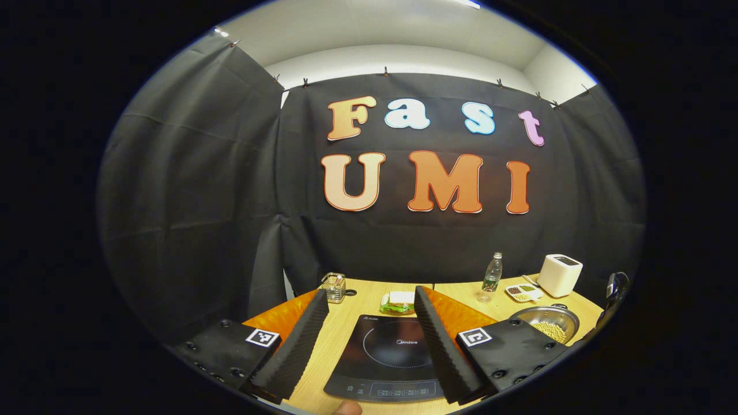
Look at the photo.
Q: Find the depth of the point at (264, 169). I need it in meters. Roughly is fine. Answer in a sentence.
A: The camera is 0.78 metres from the point at (264, 169).
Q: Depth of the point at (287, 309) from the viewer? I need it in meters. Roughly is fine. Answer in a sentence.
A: The depth is 0.10 metres.
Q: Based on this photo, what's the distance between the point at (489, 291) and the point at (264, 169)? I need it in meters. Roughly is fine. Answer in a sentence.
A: They're about 1.14 metres apart.
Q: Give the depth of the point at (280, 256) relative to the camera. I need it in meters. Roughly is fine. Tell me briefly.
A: Close to 0.84 metres.
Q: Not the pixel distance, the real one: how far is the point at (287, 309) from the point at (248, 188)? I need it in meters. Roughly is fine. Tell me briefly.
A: Looks like 0.77 metres.
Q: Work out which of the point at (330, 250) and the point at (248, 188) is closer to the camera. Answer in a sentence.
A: That's the point at (248, 188).
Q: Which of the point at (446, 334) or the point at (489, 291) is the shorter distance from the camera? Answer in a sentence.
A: The closer one is the point at (446, 334).
